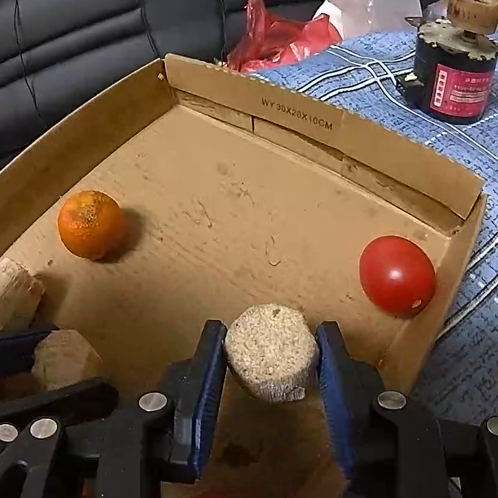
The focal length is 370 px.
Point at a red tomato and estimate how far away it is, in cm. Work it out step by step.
Location: (397, 277)
Endpoints: (370, 302), (422, 249)
Apparent span = √((422 - 370)² + (302 - 249)²) = 74 px
True span ≈ 2.8 cm
Depth = focal length · true span / apparent span = 370 · 2.8 / 74 = 14.0 cm
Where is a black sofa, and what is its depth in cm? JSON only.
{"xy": [139, 3], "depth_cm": 76.8}
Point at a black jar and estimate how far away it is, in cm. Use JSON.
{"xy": [458, 75], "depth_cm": 19.2}
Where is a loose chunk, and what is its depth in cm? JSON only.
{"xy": [10, 295], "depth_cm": 13.0}
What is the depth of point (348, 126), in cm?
16.4
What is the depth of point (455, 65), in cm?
18.9
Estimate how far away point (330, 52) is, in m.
0.269
